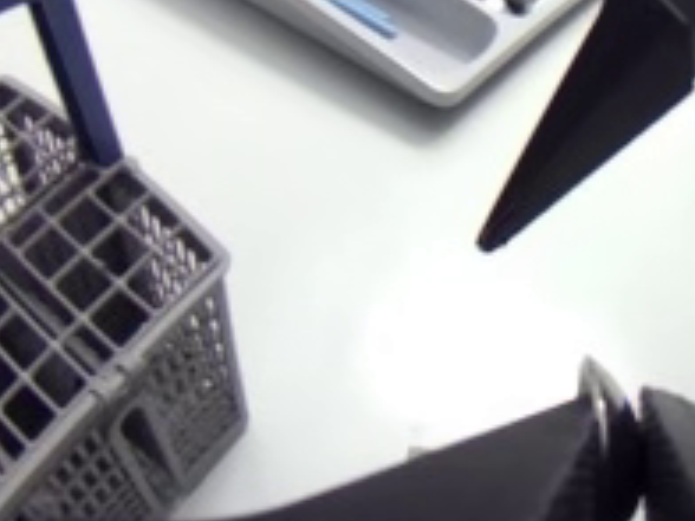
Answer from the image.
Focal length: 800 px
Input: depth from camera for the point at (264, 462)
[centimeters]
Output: 35.1 cm
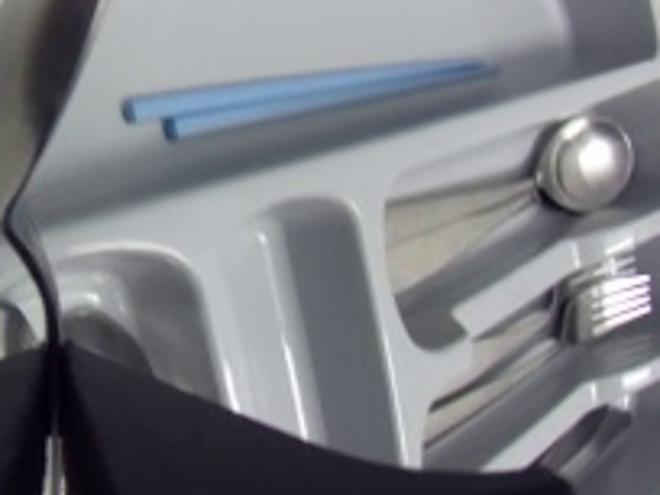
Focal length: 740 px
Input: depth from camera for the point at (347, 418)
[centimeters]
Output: 22.2 cm
